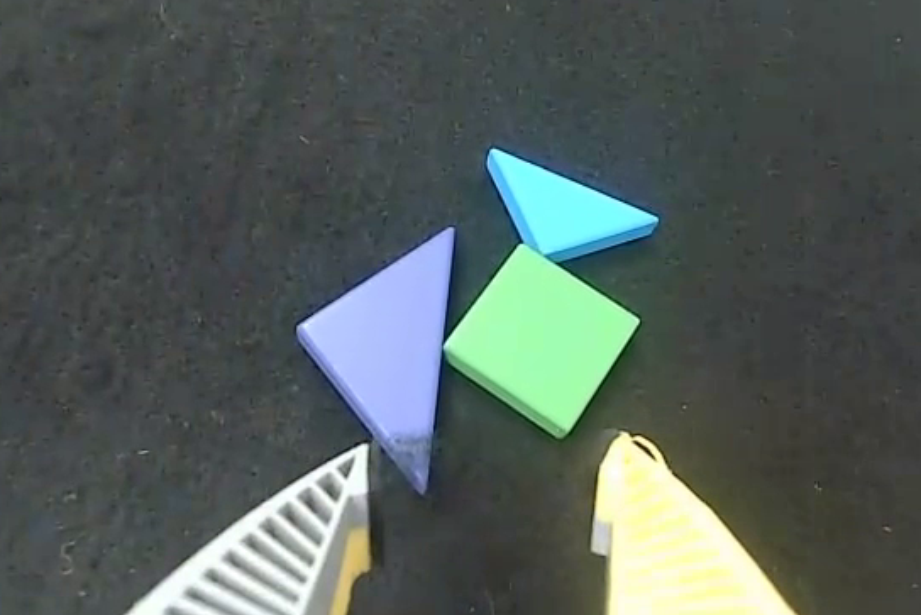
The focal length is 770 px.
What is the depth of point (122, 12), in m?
0.218
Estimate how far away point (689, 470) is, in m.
0.180
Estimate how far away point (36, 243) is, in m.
0.190
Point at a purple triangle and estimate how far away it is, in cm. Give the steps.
Location: (390, 346)
Endpoints: (303, 346), (441, 361)
Size in pixels = sqrt((441 - 303)^2 + (361 - 346)^2) = 139 px
Physical size ≈ 3.2 cm
Depth = focal length * physical size / size in pixels = 770 * 3.2 / 139 = 17.7 cm
